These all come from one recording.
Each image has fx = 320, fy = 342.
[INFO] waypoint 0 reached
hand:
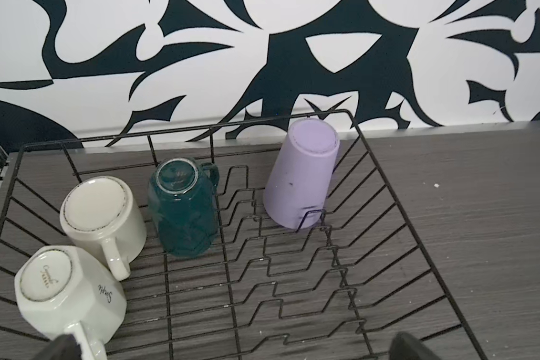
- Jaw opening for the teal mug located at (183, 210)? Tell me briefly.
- Around 0.079 m across.
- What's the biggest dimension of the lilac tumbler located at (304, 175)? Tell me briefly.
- 0.152 m or so.
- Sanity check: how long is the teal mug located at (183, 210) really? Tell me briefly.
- I'd guess 0.127 m.
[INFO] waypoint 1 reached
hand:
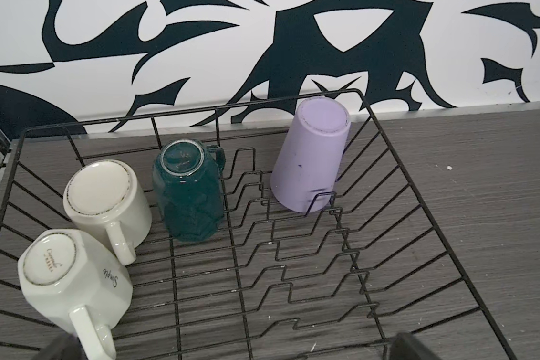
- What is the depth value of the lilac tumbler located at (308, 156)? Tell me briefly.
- 0.376 m from the camera.
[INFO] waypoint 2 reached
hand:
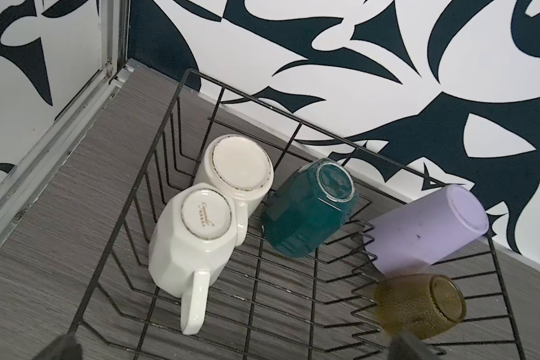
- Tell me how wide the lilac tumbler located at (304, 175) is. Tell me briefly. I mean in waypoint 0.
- It measures about 0.072 m.
